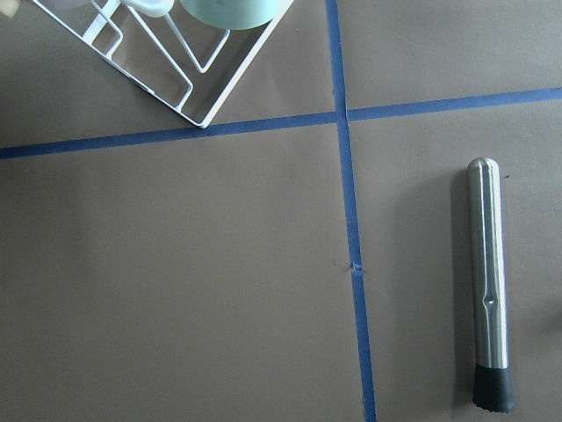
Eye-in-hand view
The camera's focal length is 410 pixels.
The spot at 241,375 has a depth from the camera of 36.3 centimetres.
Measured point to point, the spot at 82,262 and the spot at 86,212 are 4.5 centimetres apart.
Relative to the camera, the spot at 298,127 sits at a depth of 35.8 centimetres.
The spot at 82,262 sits 36.7 centimetres from the camera.
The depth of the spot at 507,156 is 35.0 centimetres.
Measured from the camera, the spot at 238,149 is 36.0 centimetres away.
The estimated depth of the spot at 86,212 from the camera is 36.6 centimetres.
